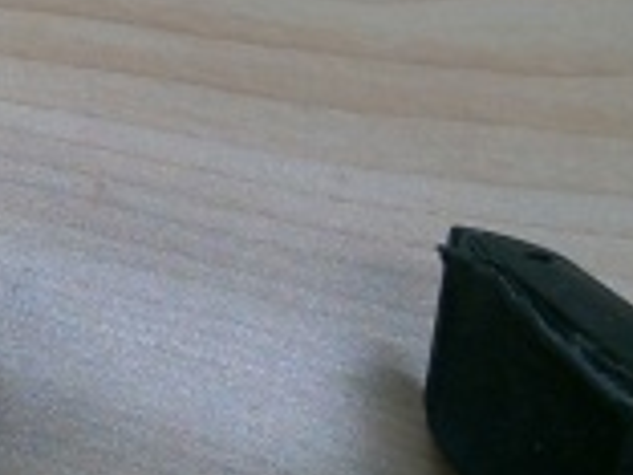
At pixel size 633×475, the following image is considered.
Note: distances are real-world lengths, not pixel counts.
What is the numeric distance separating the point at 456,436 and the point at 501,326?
21 mm

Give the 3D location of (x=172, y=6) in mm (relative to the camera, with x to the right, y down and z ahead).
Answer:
(-23, -37, 138)

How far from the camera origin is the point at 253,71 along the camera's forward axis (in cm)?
13.5

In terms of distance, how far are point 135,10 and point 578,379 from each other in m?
0.09

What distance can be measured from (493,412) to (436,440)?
2.5cm

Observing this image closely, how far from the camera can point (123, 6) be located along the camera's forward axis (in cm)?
13.7

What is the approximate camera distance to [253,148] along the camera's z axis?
0.13 m

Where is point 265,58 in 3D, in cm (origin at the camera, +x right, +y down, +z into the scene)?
(-0.8, -2.7, 13.6)

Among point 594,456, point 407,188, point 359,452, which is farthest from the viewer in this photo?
point 407,188

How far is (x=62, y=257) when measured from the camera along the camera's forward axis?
0.11m

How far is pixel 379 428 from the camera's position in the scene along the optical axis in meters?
0.11

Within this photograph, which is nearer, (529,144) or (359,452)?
(359,452)

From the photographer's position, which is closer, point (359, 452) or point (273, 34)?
point (359, 452)

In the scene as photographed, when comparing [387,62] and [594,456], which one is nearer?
[594,456]

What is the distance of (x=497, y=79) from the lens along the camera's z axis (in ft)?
0.47

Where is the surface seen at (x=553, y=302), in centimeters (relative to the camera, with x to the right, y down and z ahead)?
(2.0, 0.6, 8.2)

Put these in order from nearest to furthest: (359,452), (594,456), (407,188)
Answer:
(594,456)
(359,452)
(407,188)

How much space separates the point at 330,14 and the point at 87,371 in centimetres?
7.1

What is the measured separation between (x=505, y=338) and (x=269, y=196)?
4.8 centimetres

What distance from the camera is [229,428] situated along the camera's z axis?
10.6 cm

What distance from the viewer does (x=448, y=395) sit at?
0.10m

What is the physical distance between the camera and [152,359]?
0.355ft

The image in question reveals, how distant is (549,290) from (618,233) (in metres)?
0.05
